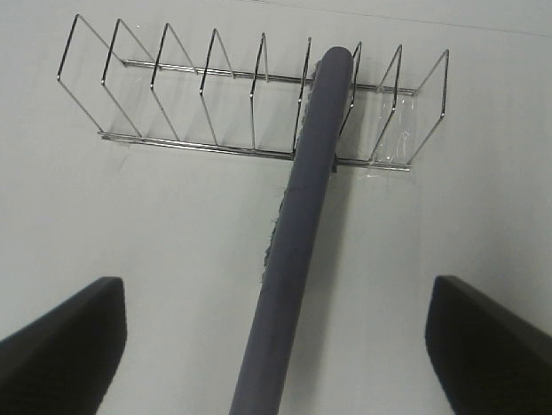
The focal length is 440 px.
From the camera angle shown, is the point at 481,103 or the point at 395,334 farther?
the point at 481,103

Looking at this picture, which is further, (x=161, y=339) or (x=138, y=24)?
(x=138, y=24)

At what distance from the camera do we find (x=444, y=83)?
0.441 meters

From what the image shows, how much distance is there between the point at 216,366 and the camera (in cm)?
38.8

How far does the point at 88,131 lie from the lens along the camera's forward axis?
43.2 cm

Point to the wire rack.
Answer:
(216, 101)

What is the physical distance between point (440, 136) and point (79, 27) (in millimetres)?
381

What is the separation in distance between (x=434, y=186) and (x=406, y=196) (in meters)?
0.028

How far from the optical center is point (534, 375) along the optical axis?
0.255ft

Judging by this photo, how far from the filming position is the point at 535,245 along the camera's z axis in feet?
1.339

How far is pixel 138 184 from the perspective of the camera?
0.422 meters

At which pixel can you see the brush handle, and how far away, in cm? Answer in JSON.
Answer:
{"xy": [299, 235], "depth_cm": 29.3}

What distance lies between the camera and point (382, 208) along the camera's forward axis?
416 mm

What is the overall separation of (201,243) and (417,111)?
245 mm

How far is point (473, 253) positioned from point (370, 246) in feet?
0.304

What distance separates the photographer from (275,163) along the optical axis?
42.6 cm

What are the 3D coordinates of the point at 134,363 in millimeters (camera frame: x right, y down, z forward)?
(-121, 134, 388)

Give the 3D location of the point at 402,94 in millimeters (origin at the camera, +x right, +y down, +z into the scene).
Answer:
(126, -112, 440)

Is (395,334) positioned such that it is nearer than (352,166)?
Yes
